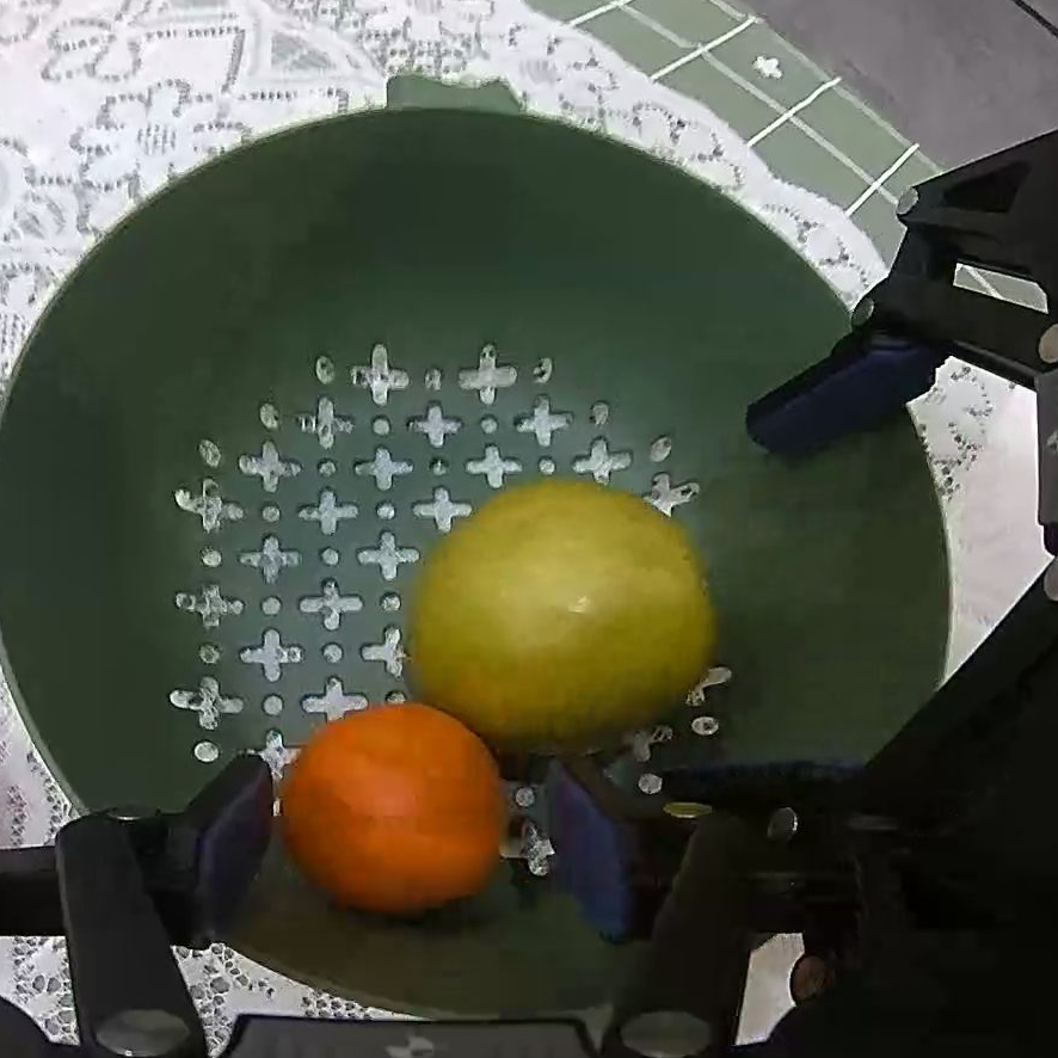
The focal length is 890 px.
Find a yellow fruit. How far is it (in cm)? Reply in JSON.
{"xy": [559, 619], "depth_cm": 17.9}
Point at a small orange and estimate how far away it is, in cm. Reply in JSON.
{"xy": [393, 797], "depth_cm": 15.4}
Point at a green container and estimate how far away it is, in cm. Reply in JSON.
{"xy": [234, 376], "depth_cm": 23.2}
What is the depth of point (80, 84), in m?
0.306
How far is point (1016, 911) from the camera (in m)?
0.071
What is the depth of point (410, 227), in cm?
22.2
